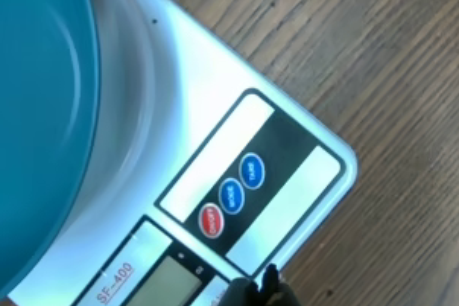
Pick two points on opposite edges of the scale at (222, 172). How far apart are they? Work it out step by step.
Actual span: about 15.1 cm
Edge pixels: (15, 300), (224, 44)
Apparent span = sqrt((224 - 15)^2 + (300 - 44)^2) = 330 px
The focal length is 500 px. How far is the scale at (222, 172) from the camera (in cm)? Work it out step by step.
Distance = focal length * actual span / apparent span = 500 * 15.1 / 330 = 22.9 cm
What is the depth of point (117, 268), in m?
0.22
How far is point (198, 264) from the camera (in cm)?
22.0
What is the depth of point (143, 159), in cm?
21.6
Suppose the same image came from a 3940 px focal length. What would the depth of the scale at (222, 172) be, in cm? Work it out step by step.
Distance = focal length * actual span / apparent span = 3940 * 15.1 / 330 = 180.3 cm
